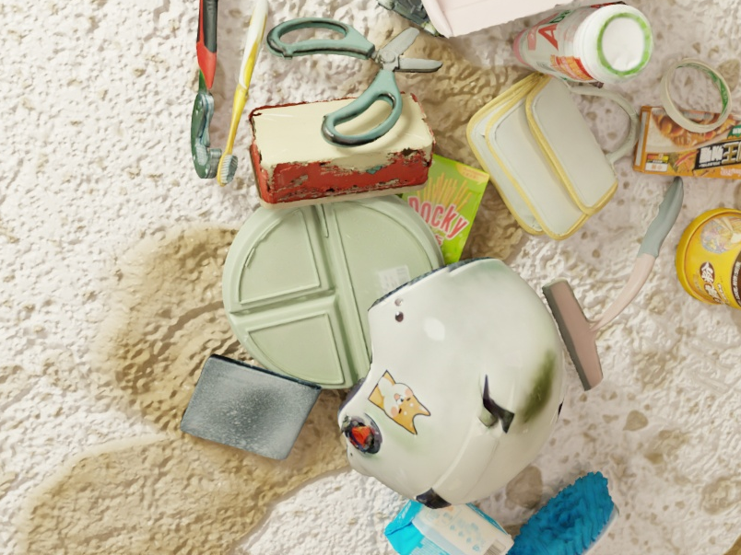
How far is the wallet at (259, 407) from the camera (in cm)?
86.6
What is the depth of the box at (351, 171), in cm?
80.6
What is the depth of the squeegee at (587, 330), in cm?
94.2
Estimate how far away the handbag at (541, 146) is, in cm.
91.0
